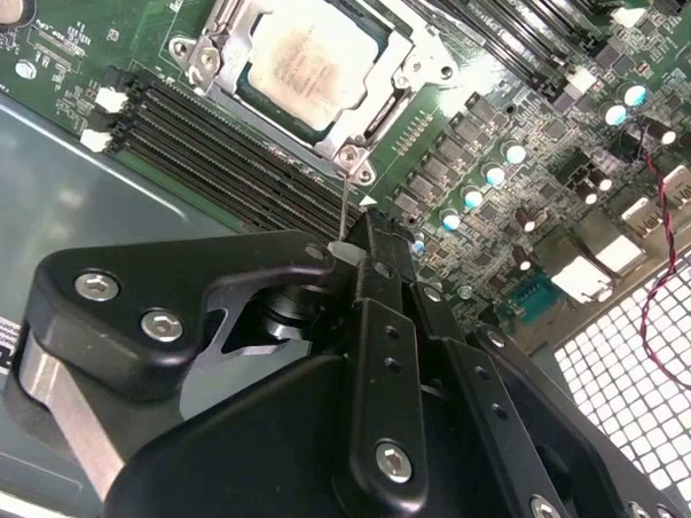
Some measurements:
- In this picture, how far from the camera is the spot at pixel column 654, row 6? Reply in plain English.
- About 16.9 cm from the camera.
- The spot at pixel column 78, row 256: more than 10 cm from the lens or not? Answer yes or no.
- No
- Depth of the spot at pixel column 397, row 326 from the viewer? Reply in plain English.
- Depth: 9.5 cm.
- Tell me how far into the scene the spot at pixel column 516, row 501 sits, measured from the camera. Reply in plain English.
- Somewhere near 6.3 cm.
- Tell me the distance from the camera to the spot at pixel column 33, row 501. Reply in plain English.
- Close to 10.0 cm.
